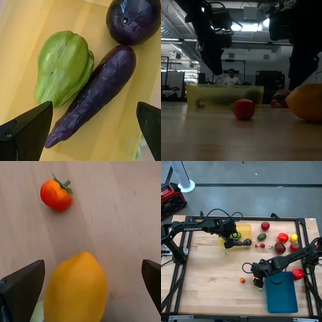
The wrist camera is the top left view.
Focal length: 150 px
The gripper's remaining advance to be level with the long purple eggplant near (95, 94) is 6.9 centimetres.
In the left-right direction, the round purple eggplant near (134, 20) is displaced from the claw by 4.8 centimetres to the right.
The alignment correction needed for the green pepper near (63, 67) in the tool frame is 3.3 centimetres to the left and 1.5 centimetres up.
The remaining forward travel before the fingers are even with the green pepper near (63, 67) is 6.3 centimetres.
